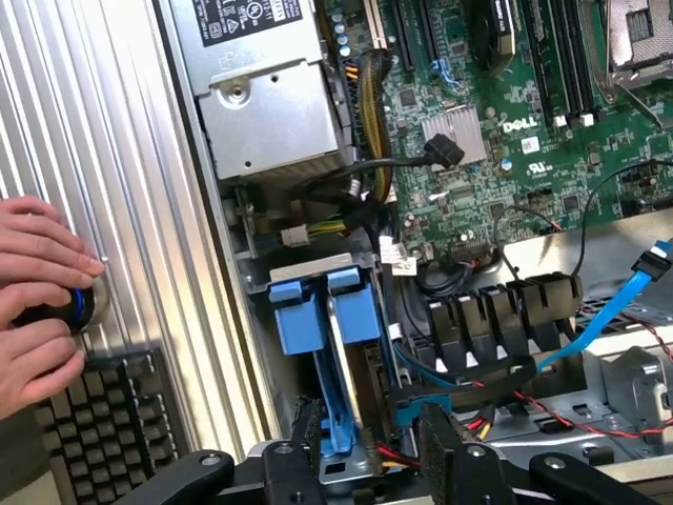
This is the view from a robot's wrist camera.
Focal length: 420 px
Operator: Can you measure the spot at pixel (103, 369) to the keyboard at (105, 432)? Roughly is fine. Reply in plain English.
Robot: It's about 6 centimetres.
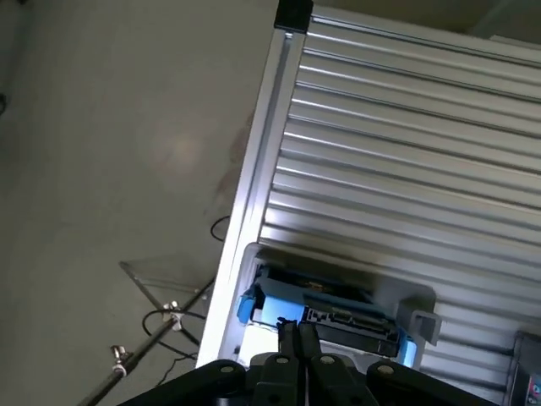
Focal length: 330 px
Operator: Can you measure the spot at pixel (175, 52) to the disk at (326, 315)? Roughly is fine. Reply in plain English.
Robot: It's about 130 centimetres.
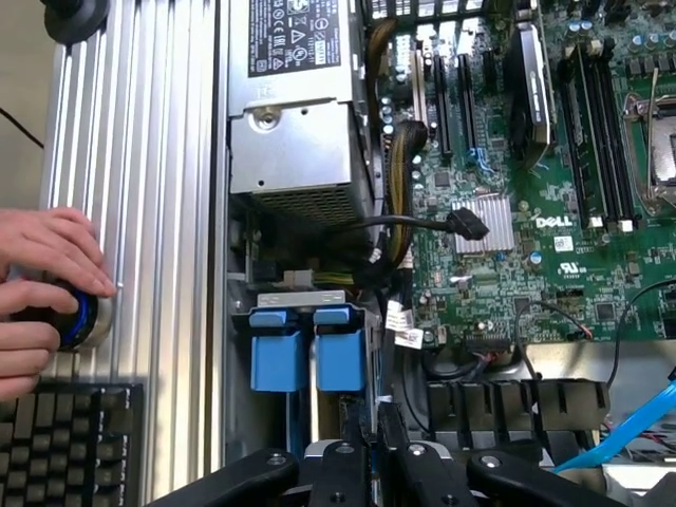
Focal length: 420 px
Operator: Can you measure the keyboard at (63, 444) to the spot at pixel (227, 231)? Roughly is fine. Reply in plain English.
Robot: It's about 27 centimetres.
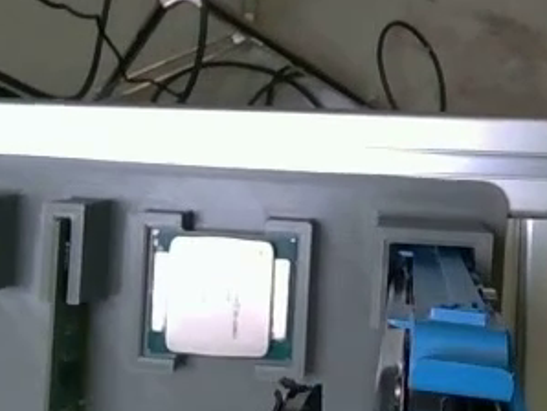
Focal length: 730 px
Operator: Can you measure the square silver CPU chip at (217, 296) to the spot at pixel (123, 90)? Roughly is fine. Reply in plain English.
Robot: It's about 75 centimetres.
